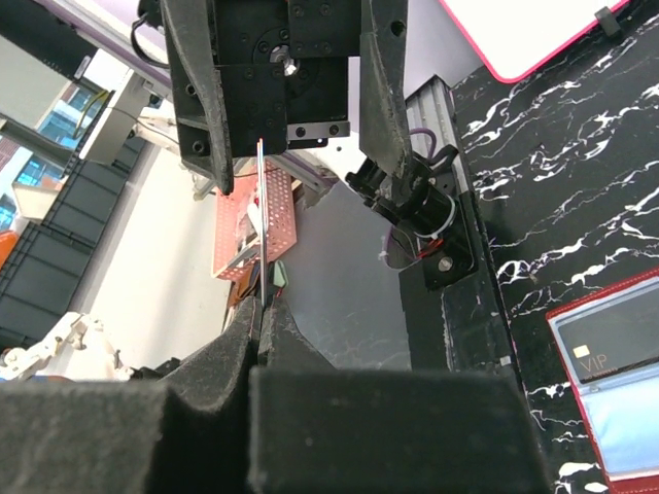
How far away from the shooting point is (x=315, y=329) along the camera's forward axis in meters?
0.720

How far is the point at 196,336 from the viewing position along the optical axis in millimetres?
2454

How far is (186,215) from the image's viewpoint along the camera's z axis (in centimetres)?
274.9

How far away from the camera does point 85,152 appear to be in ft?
2.998

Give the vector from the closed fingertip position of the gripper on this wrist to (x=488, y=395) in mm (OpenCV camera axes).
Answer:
(33, -8, -114)

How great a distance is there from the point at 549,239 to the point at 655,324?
0.139m

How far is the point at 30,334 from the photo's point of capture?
1.874 meters

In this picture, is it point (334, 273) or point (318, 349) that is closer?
point (318, 349)

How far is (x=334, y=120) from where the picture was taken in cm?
26.6

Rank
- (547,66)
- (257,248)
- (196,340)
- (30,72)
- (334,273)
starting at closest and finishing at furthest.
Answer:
(547,66) < (334,273) < (257,248) < (196,340) < (30,72)

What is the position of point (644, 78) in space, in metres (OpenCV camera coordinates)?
(0.321, -0.173, 0.489)

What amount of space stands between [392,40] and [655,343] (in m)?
0.308

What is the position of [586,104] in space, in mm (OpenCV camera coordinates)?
(287, -160, 528)

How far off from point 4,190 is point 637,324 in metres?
2.970

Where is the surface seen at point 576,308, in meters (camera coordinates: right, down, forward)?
(0.217, 0.054, 0.414)

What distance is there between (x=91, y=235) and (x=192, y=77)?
242.2 centimetres

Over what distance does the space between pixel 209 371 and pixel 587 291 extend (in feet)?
1.411

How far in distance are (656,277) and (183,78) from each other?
0.386 meters

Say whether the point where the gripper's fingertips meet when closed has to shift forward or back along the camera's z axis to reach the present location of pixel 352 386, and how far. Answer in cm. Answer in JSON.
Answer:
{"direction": "back", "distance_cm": 11.5}

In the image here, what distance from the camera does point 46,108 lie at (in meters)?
2.700

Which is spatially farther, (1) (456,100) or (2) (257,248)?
(2) (257,248)

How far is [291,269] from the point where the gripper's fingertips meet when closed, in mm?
727

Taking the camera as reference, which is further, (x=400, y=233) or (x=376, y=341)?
(x=400, y=233)

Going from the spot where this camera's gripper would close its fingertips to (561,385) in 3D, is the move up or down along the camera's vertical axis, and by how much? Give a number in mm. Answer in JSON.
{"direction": "down", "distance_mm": 101}

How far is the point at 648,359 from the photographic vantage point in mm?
355

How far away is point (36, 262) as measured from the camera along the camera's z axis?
2.024 m

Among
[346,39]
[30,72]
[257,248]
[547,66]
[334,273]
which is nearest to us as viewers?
[346,39]
